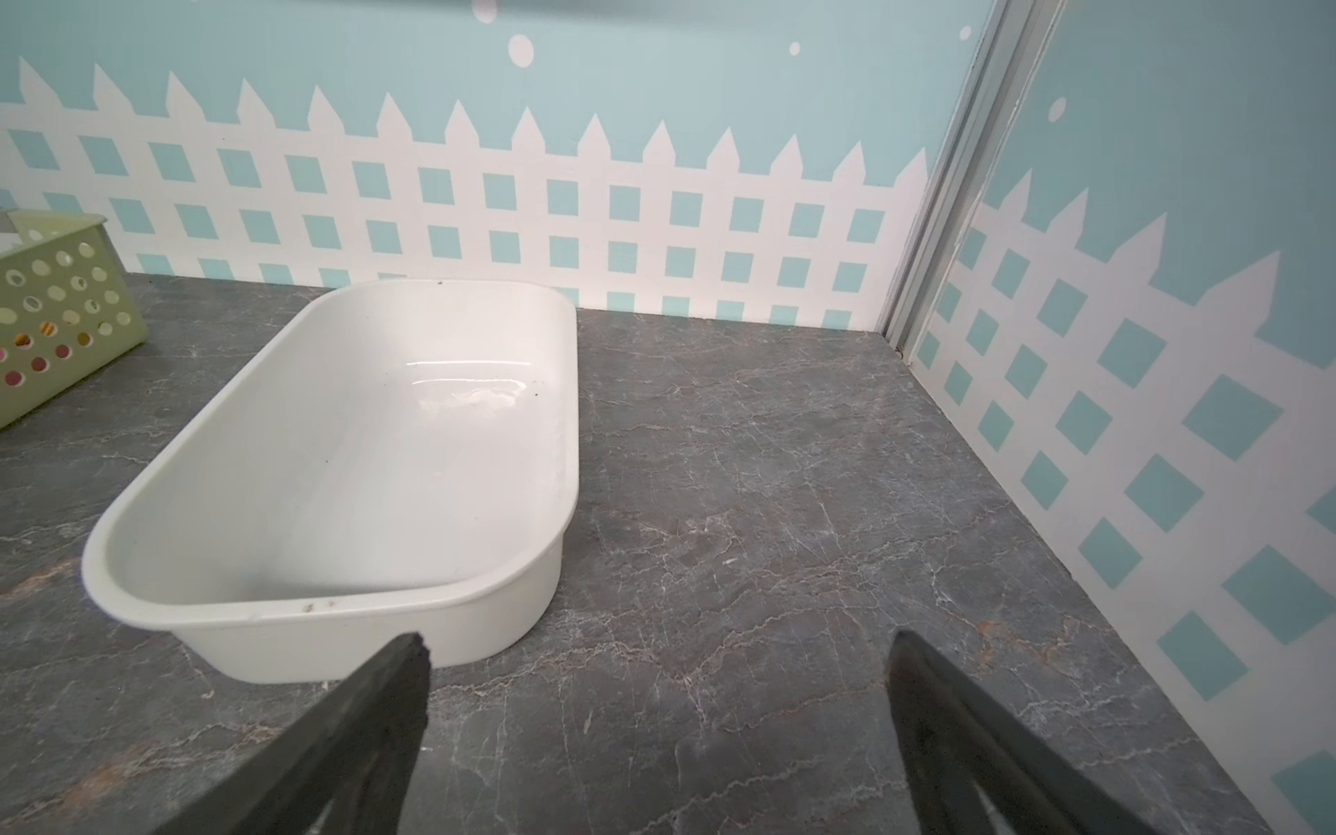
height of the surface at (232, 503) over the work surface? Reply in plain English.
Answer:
Its height is 0.033 m.
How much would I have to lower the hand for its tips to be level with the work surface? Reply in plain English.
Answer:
The drop is 0.110 m.
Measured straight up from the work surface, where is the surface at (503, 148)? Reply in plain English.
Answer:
It's 0.122 m up.
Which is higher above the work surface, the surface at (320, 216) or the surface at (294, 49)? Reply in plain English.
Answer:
The surface at (294, 49) is higher.
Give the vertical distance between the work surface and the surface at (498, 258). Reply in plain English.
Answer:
It's 0.025 m up.
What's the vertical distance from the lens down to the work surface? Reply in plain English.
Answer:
The camera is at 0.205 m.
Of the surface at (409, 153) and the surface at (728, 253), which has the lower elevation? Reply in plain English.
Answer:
The surface at (728, 253) is lower.
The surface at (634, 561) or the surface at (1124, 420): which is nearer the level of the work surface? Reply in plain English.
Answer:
It's the surface at (634, 561).
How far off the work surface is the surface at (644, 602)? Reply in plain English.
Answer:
It's 0.000 m up.
